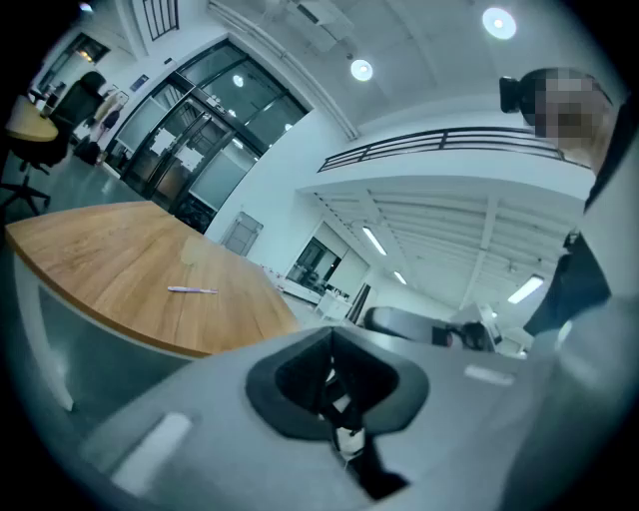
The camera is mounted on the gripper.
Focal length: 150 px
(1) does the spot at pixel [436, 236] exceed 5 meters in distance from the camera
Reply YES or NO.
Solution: NO
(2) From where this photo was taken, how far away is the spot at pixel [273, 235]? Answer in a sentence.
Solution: The range from the camera to the spot at pixel [273, 235] is 3.23 meters.
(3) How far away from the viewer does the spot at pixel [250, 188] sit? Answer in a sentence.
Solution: The camera sees the spot at pixel [250, 188] at a depth of 2.73 meters.
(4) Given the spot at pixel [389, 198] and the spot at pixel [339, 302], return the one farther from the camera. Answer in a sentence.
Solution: In this photo, of the spot at pixel [389, 198] and the spot at pixel [339, 302], the more distant one is the spot at pixel [339, 302].
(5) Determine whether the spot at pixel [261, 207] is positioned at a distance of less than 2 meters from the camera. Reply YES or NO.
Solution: NO
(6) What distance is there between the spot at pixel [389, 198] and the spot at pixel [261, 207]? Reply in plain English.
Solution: Straight-line distance, the spot at pixel [389, 198] to the spot at pixel [261, 207]: 2.45 meters.
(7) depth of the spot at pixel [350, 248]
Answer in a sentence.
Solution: The camera sees the spot at pixel [350, 248] at a depth of 4.83 meters.
